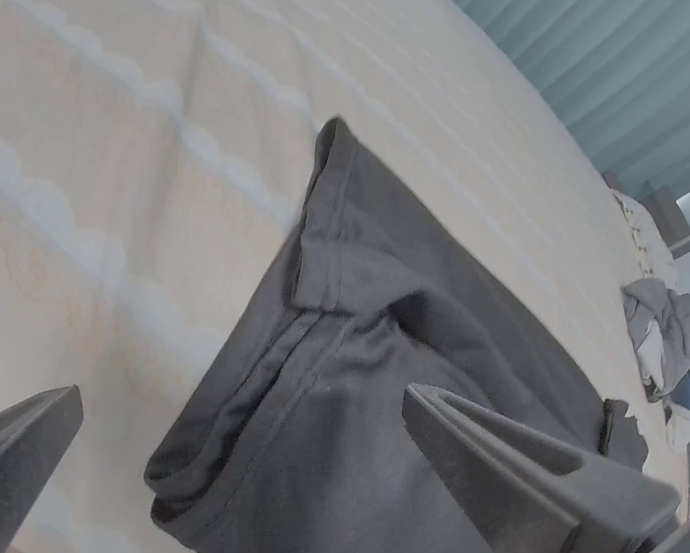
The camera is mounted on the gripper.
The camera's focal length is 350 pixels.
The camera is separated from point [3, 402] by 6.6 cm.
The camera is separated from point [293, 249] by 15.8 cm.
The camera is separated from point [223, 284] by 13.0 cm.
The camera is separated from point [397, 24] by 40.9 cm.
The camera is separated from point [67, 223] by 9.3 cm.
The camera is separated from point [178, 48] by 15.0 cm.
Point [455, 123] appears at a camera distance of 36.4 cm.
